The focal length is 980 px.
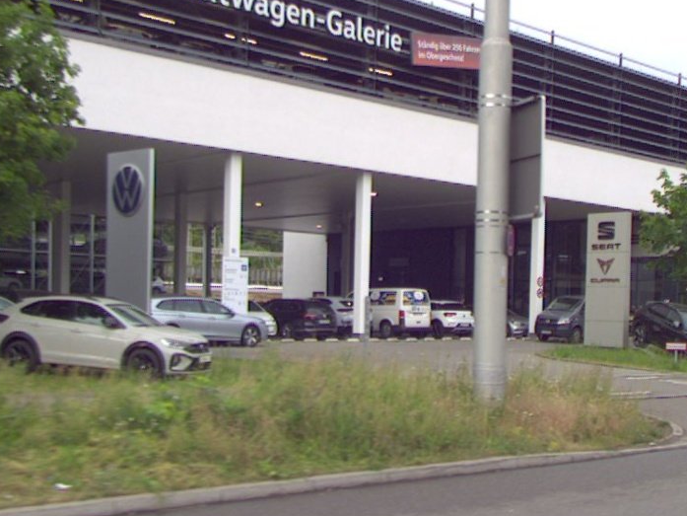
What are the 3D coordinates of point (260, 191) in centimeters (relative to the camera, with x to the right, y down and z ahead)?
(-380, -288, 4542)

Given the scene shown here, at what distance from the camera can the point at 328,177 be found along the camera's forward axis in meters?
39.5

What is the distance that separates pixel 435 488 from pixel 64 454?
354 cm

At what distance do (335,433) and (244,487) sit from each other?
199 centimetres

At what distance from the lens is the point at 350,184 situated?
137ft

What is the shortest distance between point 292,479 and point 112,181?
14.5 m

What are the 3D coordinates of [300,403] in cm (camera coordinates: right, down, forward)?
(-46, 149, 1036)

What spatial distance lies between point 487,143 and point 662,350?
22019mm

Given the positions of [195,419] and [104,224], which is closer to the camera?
[195,419]

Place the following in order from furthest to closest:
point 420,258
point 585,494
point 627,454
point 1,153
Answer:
point 420,258 > point 1,153 > point 627,454 > point 585,494

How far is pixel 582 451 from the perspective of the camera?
1223 cm

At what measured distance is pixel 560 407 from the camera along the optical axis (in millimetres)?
13402

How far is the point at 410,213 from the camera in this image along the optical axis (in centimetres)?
5490

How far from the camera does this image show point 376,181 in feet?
133

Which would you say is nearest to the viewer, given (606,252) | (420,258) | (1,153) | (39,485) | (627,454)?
(39,485)

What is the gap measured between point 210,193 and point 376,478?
123ft

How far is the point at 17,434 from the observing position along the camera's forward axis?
32.3 feet

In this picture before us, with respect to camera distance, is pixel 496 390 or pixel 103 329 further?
pixel 103 329

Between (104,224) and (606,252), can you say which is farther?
(606,252)

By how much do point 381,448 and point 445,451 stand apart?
981mm

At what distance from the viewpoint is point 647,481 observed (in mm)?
10232

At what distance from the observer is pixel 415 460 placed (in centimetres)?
1055

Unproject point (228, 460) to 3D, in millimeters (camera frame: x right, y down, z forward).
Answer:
(-1123, 1894, 9413)
